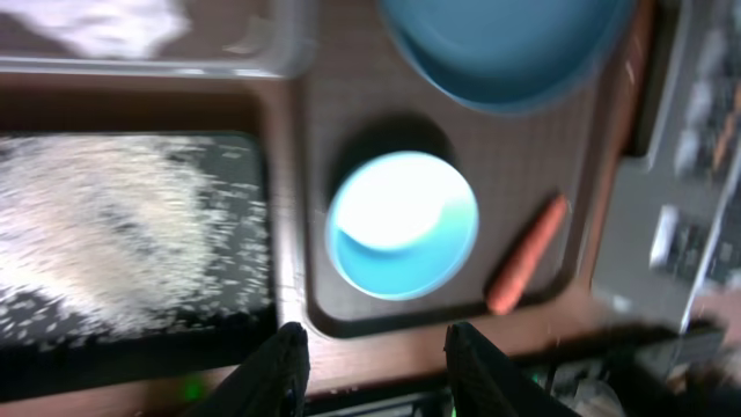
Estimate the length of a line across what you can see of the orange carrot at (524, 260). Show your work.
Actual size: about 13.5 cm
Edge pixels: (493, 312), (563, 196)
Size in the image = sqrt((563 - 493)^2 + (312 - 196)^2) = 135 px
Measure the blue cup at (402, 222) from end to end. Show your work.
Actual size: about 11.9 cm
Edge pixels: (359, 288), (444, 161)
Size in the image = sqrt((444 - 359)^2 + (288 - 161)^2) = 153 px
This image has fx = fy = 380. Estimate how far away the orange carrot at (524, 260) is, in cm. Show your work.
Distance from the camera = focal length * actual size / size in the image = 380 * 13.5 / 135 = 38.0 cm
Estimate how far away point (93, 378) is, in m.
0.282
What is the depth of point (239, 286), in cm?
32.0
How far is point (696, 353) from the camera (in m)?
0.519
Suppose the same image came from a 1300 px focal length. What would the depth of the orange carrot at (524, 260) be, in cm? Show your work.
Distance from the camera = focal length * actual size / size in the image = 1300 * 13.5 / 135 = 130.0 cm
